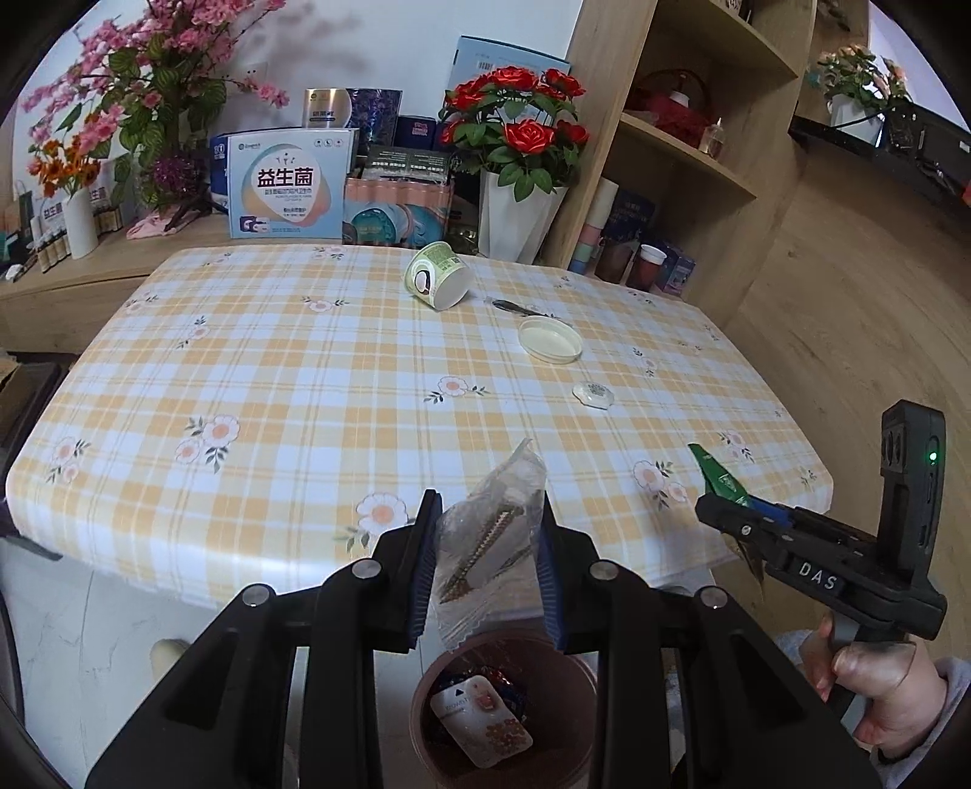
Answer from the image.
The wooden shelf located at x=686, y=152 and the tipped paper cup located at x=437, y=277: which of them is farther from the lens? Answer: The wooden shelf is deeper.
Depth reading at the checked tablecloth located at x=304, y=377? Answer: I'd say 35 centimetres.
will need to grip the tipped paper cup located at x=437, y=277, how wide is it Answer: Just about 8 centimetres.
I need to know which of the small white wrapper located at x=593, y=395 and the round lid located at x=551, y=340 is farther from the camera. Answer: Farther: the round lid
